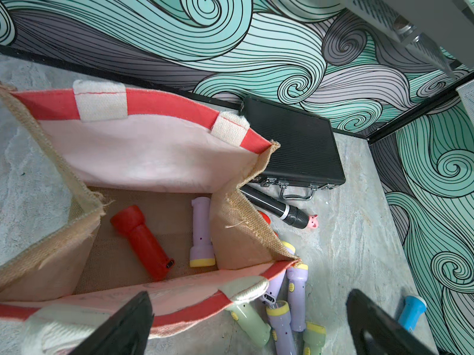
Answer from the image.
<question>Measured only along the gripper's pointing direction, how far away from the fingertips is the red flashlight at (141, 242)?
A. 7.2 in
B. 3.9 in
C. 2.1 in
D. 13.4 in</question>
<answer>A</answer>
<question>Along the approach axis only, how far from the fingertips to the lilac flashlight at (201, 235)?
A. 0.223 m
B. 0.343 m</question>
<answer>A</answer>
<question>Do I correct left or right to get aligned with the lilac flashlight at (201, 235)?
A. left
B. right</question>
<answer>A</answer>
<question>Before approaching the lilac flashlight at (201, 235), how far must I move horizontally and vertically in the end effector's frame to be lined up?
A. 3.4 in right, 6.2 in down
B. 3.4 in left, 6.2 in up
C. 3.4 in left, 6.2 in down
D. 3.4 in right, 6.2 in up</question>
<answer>C</answer>
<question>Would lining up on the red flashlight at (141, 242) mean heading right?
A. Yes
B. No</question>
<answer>B</answer>
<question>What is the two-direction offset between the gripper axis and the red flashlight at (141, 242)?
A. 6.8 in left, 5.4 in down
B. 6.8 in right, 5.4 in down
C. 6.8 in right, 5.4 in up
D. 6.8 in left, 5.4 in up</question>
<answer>A</answer>
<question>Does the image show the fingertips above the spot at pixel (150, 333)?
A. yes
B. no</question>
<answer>A</answer>
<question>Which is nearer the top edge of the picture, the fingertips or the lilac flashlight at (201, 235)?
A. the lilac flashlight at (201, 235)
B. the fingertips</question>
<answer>A</answer>
